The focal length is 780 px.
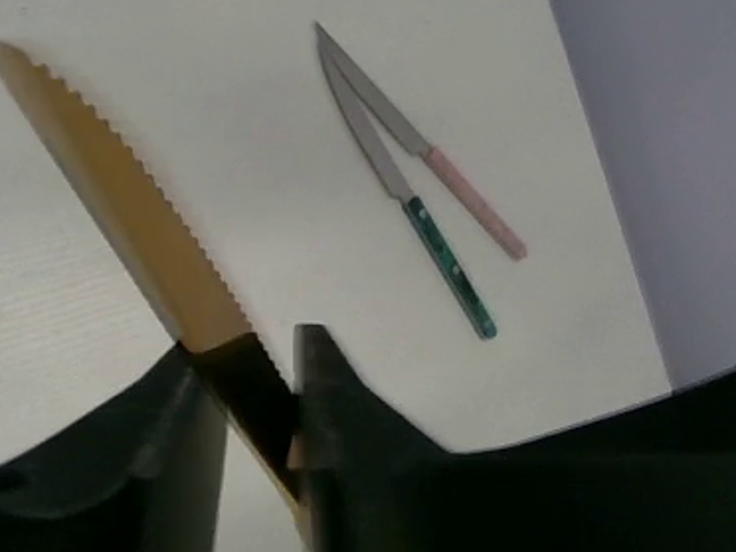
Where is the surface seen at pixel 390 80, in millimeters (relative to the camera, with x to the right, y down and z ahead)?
(15, -134, 530)

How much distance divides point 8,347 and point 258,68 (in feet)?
0.719

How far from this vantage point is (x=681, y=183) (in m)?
0.713

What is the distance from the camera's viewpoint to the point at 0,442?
0.323 metres

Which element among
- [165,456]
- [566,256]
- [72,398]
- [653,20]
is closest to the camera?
[165,456]

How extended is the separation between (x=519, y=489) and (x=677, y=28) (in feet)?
2.381

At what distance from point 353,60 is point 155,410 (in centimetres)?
44.0

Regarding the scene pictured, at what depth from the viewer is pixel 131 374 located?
369mm

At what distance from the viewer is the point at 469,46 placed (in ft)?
1.964

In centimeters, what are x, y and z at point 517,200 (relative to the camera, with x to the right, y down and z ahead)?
(11.3, -5.8, 60.5)

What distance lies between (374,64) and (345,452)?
0.468m

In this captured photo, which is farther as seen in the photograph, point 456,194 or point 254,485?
point 456,194

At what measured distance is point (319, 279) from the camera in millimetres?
459

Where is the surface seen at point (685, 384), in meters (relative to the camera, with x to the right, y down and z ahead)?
(0.297, 0.102, 0.762)

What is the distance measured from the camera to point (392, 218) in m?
0.509

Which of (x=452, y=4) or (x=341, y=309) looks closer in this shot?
(x=341, y=309)

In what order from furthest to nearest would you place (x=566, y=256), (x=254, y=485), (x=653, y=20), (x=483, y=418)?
1. (x=653, y=20)
2. (x=566, y=256)
3. (x=483, y=418)
4. (x=254, y=485)

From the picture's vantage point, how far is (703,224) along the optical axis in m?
0.711

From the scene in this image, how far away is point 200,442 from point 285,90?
376mm

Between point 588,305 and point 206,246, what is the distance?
0.356 metres

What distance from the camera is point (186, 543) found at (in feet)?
0.328

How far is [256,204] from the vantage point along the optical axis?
43.6cm

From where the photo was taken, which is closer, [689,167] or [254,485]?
[254,485]
